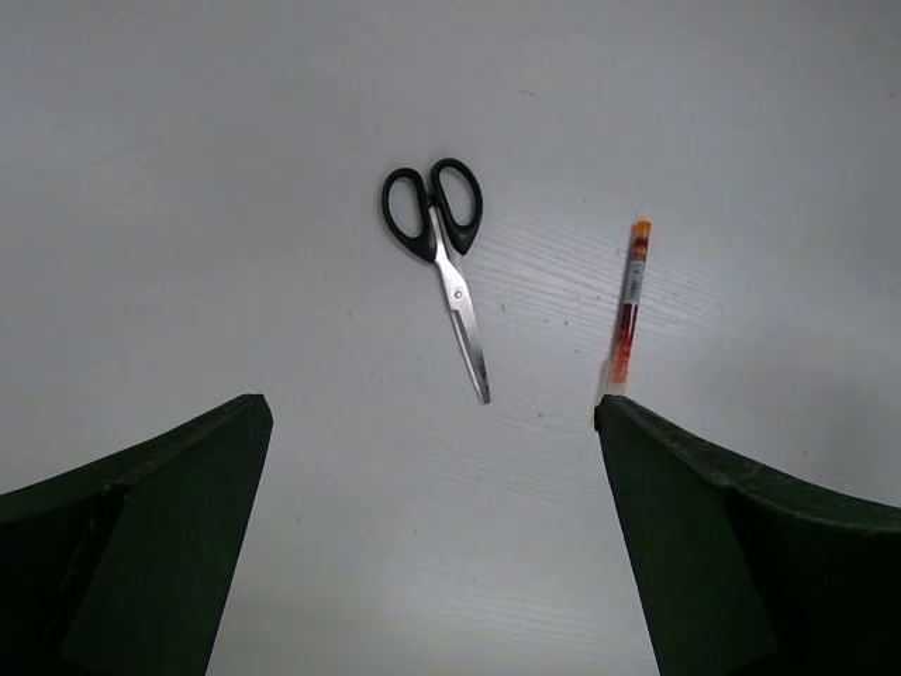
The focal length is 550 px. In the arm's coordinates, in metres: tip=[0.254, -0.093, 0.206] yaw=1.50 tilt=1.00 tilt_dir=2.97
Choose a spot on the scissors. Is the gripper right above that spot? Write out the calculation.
Scissors: pixel (439, 261)
Going straight down, the gripper lands at: (395, 403)
Error right in the image ≈ 0.027 m
Error up in the image ≈ 0.089 m
Image right, in the arm's axes = (cos(yaw), sin(yaw)) = (cos(1.50), sin(1.50)) = (0.071, 0.997)
Image up, in the arm's axes = (-sin(yaw), cos(yaw)) = (-0.997, 0.071)
Move = error right × image right + error up × image up = 0.027 × (0.071, 0.997) + 0.089 × (-0.997, 0.071) = (-0.087, 0.033) m
Goal = tip + move = (0.254, -0.093) + (-0.087, 0.033) = (0.167, -0.060) m
Distance to move = √((-0.087)² + 0.033²) = 0.093 m
Lined up (within 0.02 m)? 0.093 ≥ 0.02, so no
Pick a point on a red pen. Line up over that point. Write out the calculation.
Red pen: pixel (628, 303)
Going straight down, the gripper lands at: (395, 403)
Error right in the image ≈ 0.154 m
Error up in the image ≈ 0.066 m
Image right, in the arm's axes = (cos(yaw), sin(yaw)) = (cos(1.50), sin(1.50)) = (0.071, 0.997)
Image up, in the arm's axes = (-sin(yaw), cos(yaw)) = (-0.997, 0.071)
Move = error right × image right + error up × image up = 0.154 × (0.071, 0.997) + 0.066 × (-0.997, 0.071) = (-0.055, 0.158) m
Goal = tip + move = (0.254, -0.093) + (-0.055, 0.158) = (0.199, 0.065) m
Distance to move = √((-0.055)² + 0.158²) = 0.167 m
Already lined up (within 0.02 m)? 0.167 ≥ 0.02, so no
